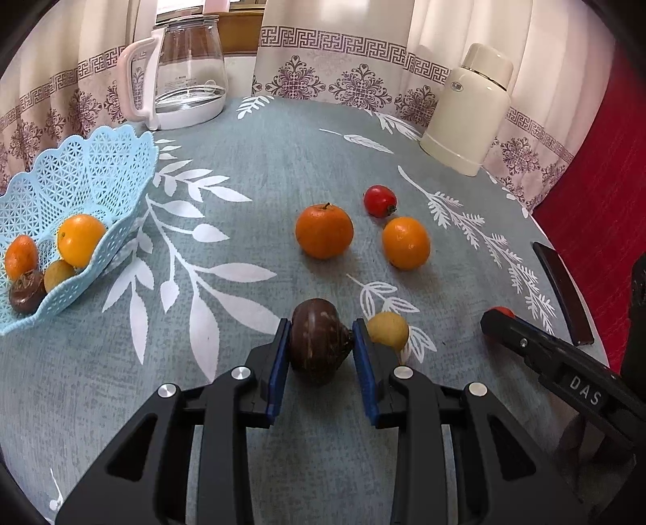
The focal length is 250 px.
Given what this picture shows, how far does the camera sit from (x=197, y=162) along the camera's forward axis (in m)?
0.23

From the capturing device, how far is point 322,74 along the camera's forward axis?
44.5 cm

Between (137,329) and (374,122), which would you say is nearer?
(137,329)

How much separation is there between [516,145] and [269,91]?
2.500 feet

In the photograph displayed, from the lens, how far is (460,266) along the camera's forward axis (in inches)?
7.74

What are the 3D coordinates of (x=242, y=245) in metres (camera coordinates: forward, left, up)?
(0.168, 0.055, 0.013)

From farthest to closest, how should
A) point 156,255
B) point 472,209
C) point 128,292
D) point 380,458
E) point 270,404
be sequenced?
1. point 472,209
2. point 156,255
3. point 128,292
4. point 380,458
5. point 270,404

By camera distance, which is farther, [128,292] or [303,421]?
[128,292]

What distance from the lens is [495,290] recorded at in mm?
187

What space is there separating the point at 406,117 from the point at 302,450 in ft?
2.27

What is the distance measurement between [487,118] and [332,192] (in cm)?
32.0

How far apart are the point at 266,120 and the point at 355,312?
325 mm

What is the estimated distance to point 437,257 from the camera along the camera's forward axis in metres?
0.20

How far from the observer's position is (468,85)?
10.47 inches

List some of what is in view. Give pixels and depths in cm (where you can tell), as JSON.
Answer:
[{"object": "small yellow fruit", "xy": [390, 329], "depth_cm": 12.4}, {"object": "small red tomato", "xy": [380, 201], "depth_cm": 20.5}, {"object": "cream thermos jug", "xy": [468, 109], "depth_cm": 29.0}, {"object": "dark brown chestnut-like fruit", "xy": [319, 347], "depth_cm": 9.6}, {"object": "blue lattice basket", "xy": [93, 170]}, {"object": "glass kettle", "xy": [190, 69]}]

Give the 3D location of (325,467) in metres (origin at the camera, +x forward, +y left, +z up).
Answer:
(0.088, -0.002, -0.095)

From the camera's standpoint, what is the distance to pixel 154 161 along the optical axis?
0.13 meters

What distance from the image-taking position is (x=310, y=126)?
13.10 inches
